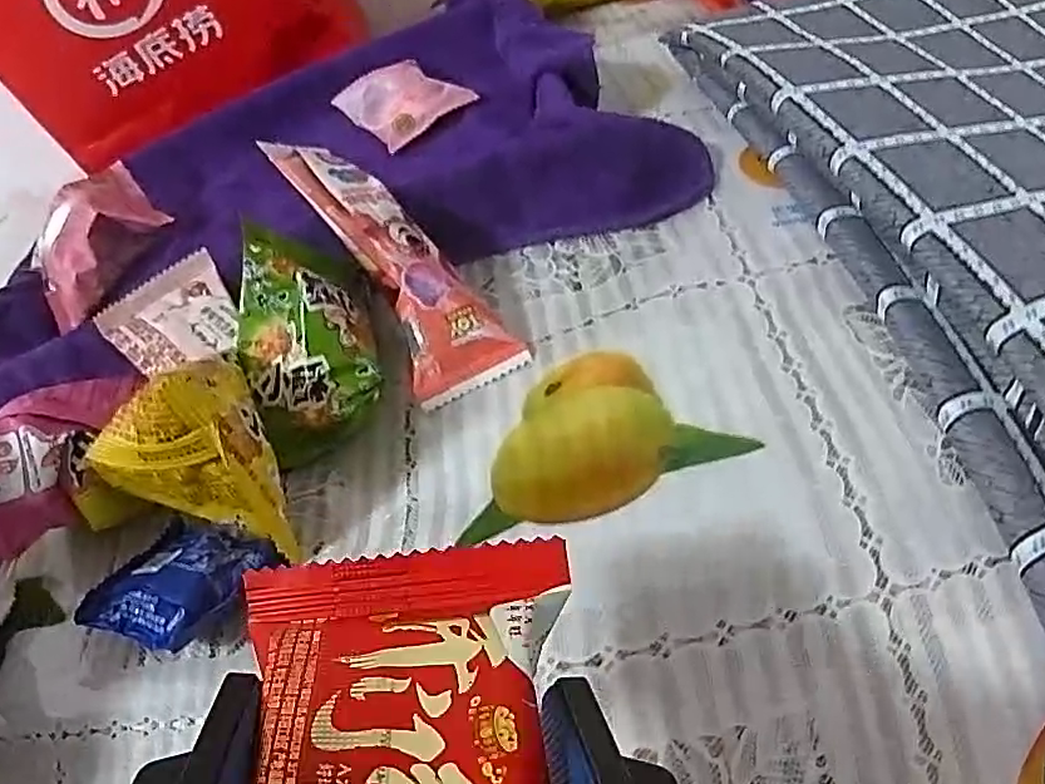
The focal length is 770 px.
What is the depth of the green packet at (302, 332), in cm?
26.6
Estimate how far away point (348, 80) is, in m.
0.412
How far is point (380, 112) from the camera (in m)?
0.375
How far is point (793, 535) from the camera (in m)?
0.173
